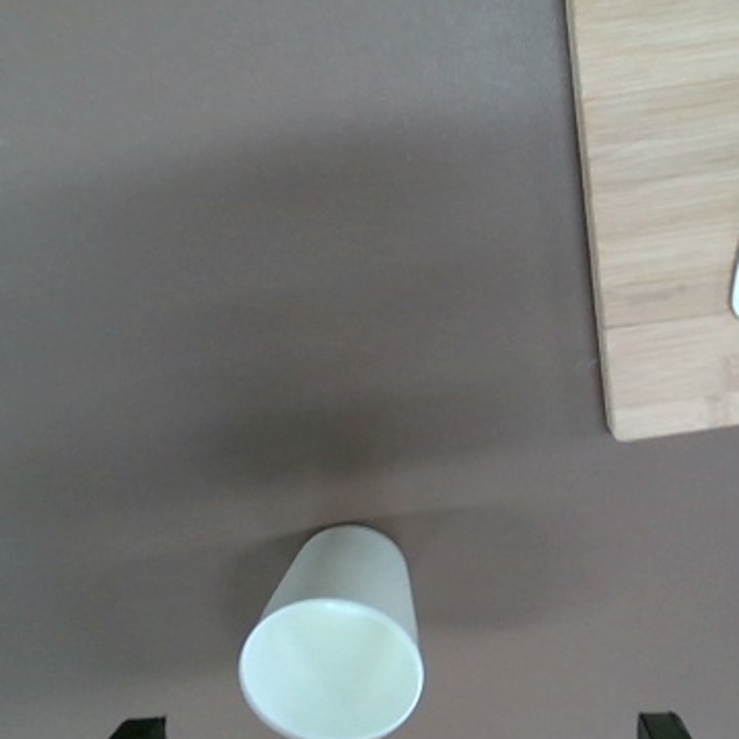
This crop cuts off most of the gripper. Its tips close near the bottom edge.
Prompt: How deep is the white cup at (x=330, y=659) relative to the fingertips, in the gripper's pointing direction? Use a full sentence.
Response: The along-axis distance from the fingertips to the white cup at (x=330, y=659) works out to 21.0 cm.

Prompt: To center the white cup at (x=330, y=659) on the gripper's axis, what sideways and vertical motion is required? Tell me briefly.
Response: Move 4.7 cm to the left and 7.1 cm down.

